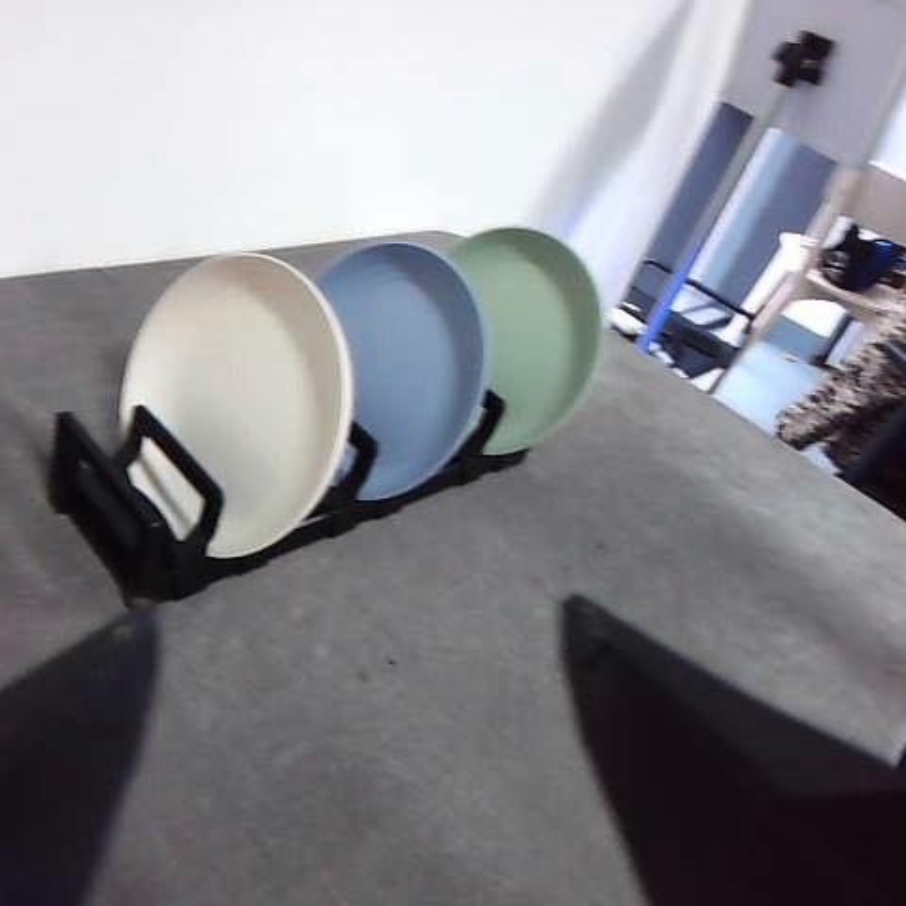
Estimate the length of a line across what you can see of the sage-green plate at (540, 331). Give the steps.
Real size ≈ 18.5 cm
Edges: (517, 229), (548, 431)
Apparent size = sqrt((548 - 517)^2 + (431 - 229)^2) = 204 px
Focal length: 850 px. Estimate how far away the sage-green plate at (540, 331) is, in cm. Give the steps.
Depth = focal length * real size / apparent size = 850 * 18.5 / 204 = 77.1 cm
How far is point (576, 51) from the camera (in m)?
1.129
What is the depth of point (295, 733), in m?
0.489
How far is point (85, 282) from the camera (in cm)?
83.0
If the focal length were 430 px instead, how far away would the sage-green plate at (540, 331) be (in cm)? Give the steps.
Depth = focal length * real size / apparent size = 430 * 18.5 / 204 = 39.0 cm
